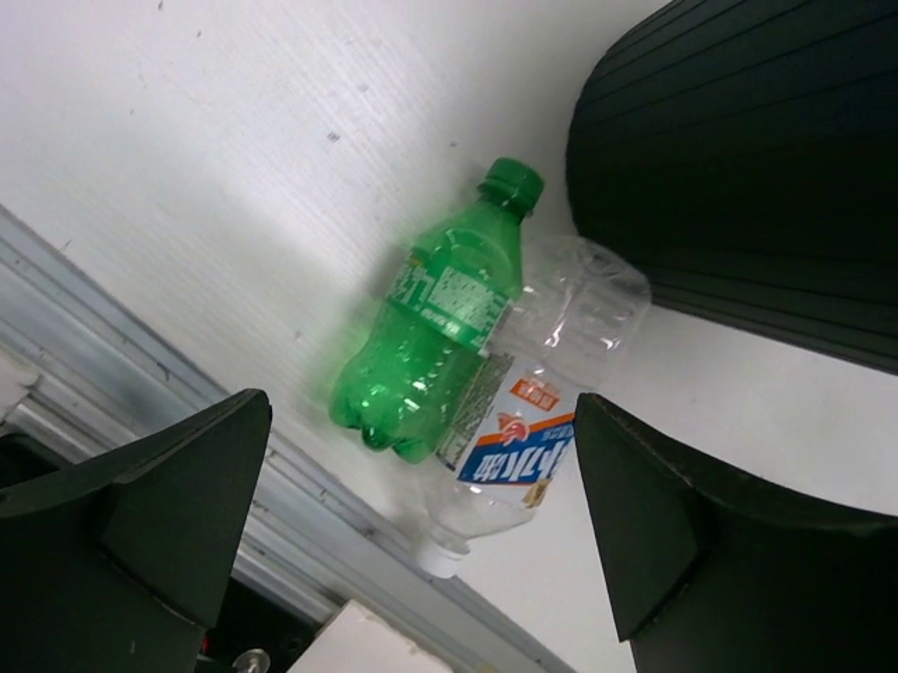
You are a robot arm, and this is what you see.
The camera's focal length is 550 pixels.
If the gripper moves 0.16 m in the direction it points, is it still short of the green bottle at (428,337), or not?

no

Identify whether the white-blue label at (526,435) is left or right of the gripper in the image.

Right, I think.

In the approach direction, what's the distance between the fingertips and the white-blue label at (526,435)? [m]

0.058 m or so.

